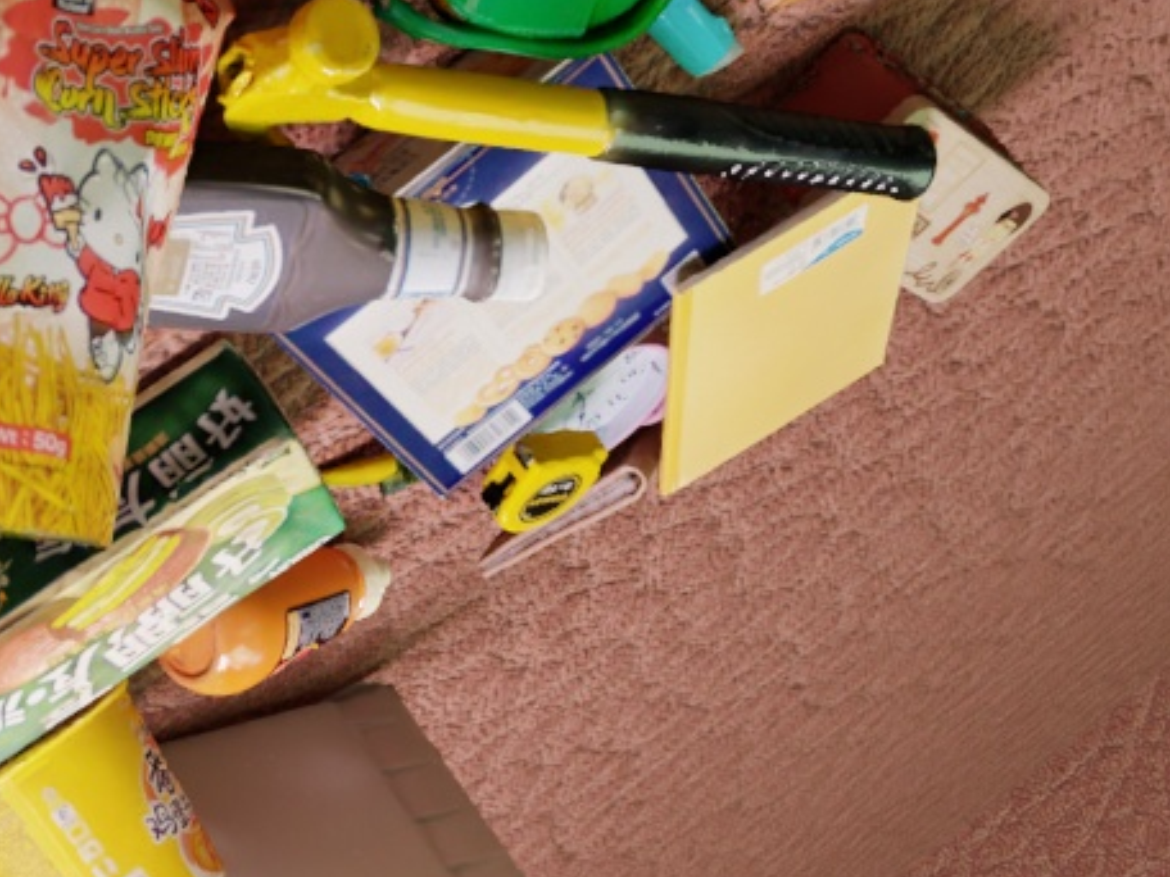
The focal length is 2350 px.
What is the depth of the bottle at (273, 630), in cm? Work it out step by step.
Endpoints: (179, 686), (380, 560)
Actual span ≈ 12.0 cm
Span in the image = √((380 - 179)² + (686 - 560)²) = 237 px
Depth = focal length × actual span / span in the image = 2350 × 12.0 / 237 = 119.0 cm
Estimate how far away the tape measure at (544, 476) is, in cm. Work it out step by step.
Endpoints: (492, 516), (595, 433)
Actual span ≈ 6.4 cm
Span in the image = √((595 - 492)² + (516 - 433)²) = 132 px
Depth = focal length × actual span / span in the image = 2350 × 6.4 / 132 = 113.9 cm
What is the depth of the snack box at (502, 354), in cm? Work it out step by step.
Endpoints: (398, 458), (685, 175)
Actual span ≈ 17.4 cm
Span in the image = √((685 - 398)² + (458 - 175)²) = 403 px
Depth = focal length × actual span / span in the image = 2350 × 17.4 / 403 = 101.5 cm
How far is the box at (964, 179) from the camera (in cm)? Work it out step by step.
Endpoints: (806, 69), (996, 259)
Actual span ≈ 13.6 cm
Span in the image = √((996 - 806)² + (259 - 69)²) = 269 px
Depth = focal length × actual span / span in the image = 2350 × 13.6 / 269 = 118.8 cm
